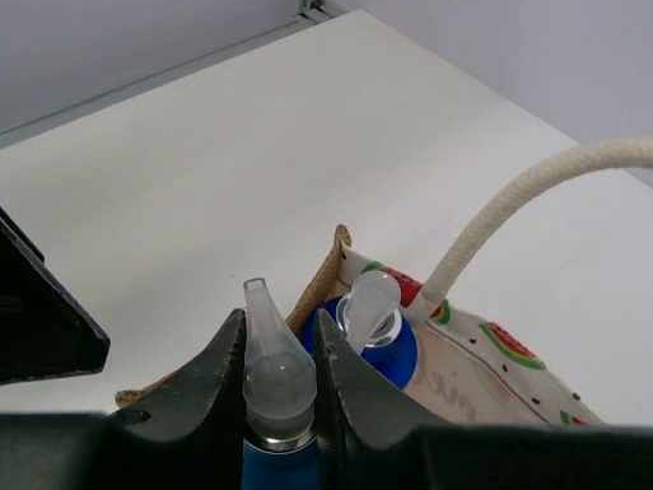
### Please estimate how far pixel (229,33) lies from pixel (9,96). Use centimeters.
30.1

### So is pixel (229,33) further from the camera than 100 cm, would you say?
No

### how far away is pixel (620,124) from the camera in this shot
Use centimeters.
51.4

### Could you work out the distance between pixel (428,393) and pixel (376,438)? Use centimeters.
23.9

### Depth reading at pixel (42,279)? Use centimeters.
13.2

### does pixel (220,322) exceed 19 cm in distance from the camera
Yes

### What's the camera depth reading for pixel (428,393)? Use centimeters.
29.1

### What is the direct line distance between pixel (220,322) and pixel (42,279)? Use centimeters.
26.0

